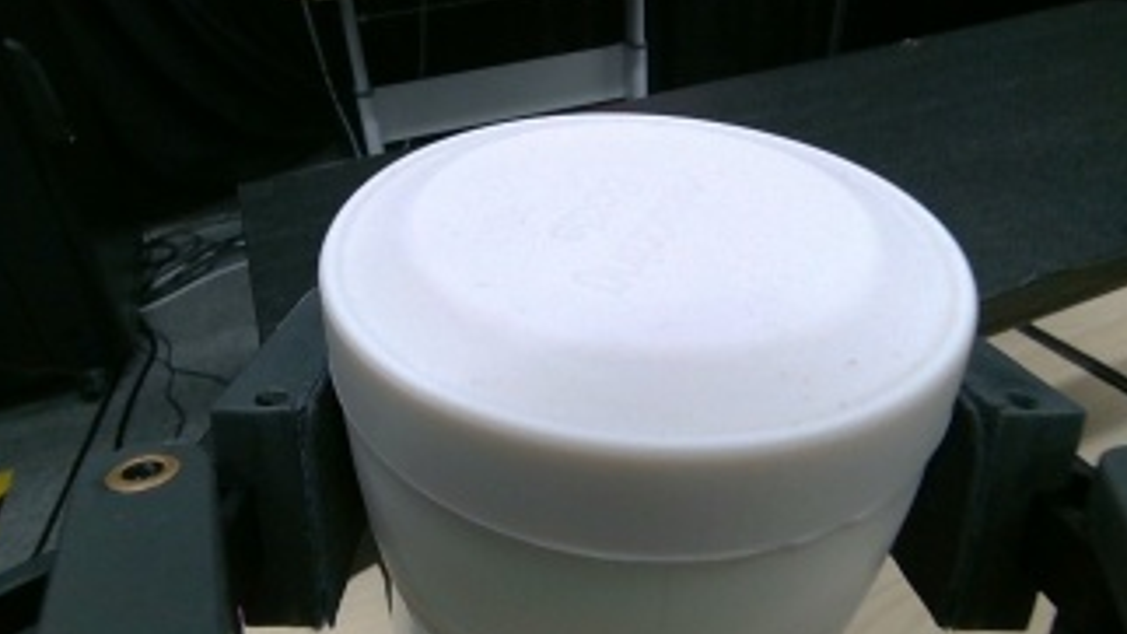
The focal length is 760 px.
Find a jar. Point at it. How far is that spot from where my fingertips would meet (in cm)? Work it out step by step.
Where the fingertips would meet: at (604, 338), depth ≈ 11.4 cm
Jar: at (649, 394), depth ≈ 5.8 cm
Ahead = object depth − fingertip depth = 5.8 − 11.4 = -5.6 cm
Right of the fingertips ≈ -0.1 cm
Down from the fingertips ≈ 0.1 cm
Straight-line distance = √(ahead² + right² + down²) = √((-5.6)² + (-0.1)² + 0.1²) = 5.6 cm
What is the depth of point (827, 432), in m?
0.057
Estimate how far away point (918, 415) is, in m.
0.061
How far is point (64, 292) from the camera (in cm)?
142.3
